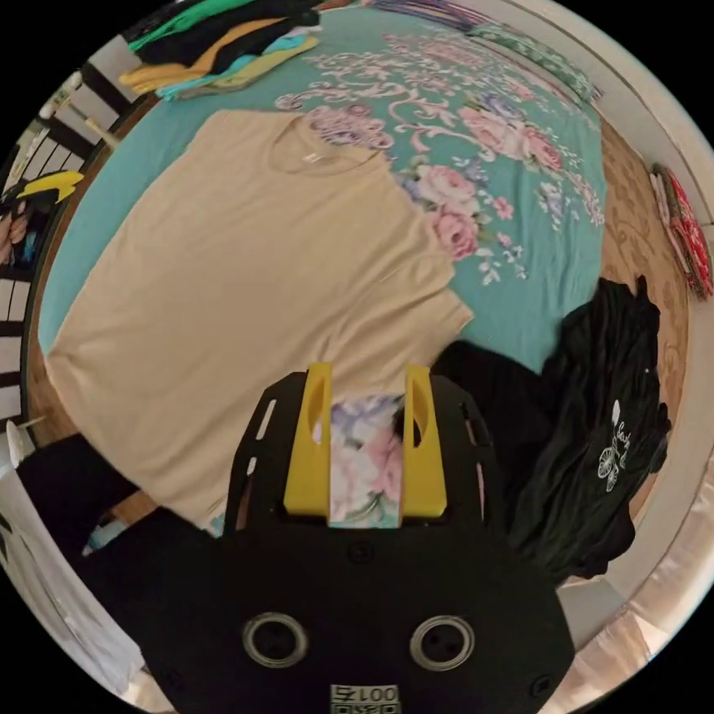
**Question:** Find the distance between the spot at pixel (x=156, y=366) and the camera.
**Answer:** The spot at pixel (x=156, y=366) sits about 0.273 meters away.

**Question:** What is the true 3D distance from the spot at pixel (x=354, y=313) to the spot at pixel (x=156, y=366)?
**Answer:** I'd say 0.303 meters.

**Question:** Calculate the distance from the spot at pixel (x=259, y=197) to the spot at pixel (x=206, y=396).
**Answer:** Straight line: 0.293 meters.

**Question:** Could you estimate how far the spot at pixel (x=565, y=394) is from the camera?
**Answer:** I'd say 0.267 meters.

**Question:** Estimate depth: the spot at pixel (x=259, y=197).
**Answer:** 0.281 meters or so.

